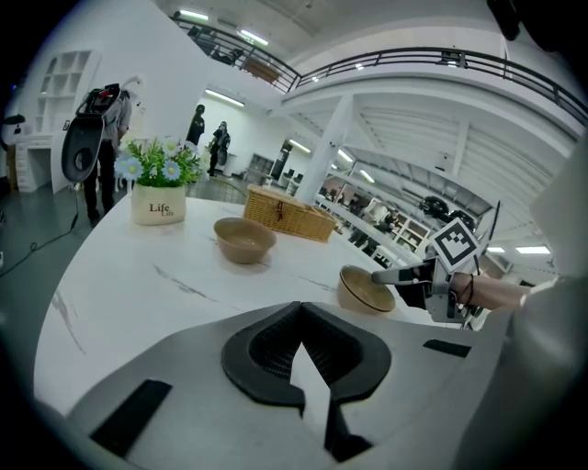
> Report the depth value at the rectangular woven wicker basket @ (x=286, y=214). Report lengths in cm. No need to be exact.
40 centimetres.
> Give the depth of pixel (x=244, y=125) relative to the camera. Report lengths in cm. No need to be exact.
337 centimetres.
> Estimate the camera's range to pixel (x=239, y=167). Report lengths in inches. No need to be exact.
157 inches.
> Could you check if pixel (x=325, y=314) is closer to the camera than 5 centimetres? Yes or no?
No.
